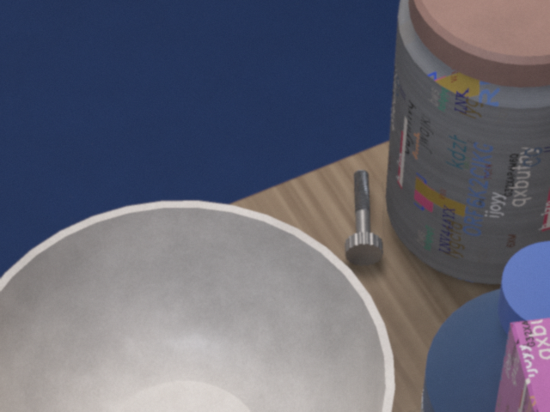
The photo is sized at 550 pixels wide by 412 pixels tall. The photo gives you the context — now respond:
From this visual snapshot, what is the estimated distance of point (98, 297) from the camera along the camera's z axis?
26.26 inches

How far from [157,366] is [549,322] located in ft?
0.82

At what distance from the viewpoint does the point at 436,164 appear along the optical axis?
2.142ft

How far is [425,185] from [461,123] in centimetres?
4.5

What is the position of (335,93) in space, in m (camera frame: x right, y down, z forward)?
(0.060, -0.110, 1.827)

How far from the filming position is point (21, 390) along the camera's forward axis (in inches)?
25.47

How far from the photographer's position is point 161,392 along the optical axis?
66.9 cm

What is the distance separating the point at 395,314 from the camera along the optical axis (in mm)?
694

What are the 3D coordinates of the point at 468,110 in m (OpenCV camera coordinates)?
(0.065, -0.032, 0.621)

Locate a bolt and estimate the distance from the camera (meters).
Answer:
[363, 239], 0.697 meters

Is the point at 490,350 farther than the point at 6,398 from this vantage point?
No

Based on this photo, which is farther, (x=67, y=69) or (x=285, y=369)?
(x=67, y=69)

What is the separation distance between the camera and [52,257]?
0.65 meters

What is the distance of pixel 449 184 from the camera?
65.7cm

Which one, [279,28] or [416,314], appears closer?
[416,314]

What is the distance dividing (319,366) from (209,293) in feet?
0.16

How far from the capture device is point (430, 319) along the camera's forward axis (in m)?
0.69
